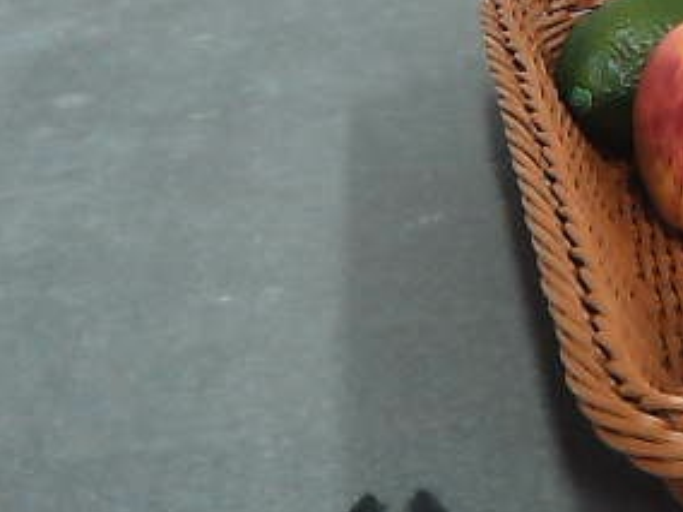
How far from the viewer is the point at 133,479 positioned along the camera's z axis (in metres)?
0.302

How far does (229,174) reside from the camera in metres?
0.450

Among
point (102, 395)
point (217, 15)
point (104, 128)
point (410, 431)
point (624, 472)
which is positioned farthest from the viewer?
point (217, 15)

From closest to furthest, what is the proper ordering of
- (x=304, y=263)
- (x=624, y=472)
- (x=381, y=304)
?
(x=624, y=472) < (x=381, y=304) < (x=304, y=263)

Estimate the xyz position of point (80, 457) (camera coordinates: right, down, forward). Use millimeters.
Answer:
(-74, 57, 313)

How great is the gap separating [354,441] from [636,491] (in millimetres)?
78

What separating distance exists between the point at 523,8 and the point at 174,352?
188 millimetres

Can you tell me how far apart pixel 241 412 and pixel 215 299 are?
62 mm

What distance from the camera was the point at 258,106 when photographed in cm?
50.3

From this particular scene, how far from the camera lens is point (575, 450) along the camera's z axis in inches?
11.38

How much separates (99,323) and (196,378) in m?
0.050

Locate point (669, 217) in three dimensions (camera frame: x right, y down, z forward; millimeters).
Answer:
(104, -12, 342)

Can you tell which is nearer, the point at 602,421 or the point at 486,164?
the point at 602,421

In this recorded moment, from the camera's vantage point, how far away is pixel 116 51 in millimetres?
587

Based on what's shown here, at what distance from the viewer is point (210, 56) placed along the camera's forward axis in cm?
56.7

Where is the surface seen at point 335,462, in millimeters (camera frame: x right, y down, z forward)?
(-2, 57, 298)

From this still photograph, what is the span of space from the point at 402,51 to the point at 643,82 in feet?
0.715

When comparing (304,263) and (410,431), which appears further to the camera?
(304,263)

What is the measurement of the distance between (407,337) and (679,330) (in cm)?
8.3

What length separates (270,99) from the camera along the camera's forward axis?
50.7cm

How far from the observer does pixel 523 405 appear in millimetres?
308

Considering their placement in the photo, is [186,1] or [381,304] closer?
[381,304]

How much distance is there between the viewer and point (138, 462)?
30.8cm
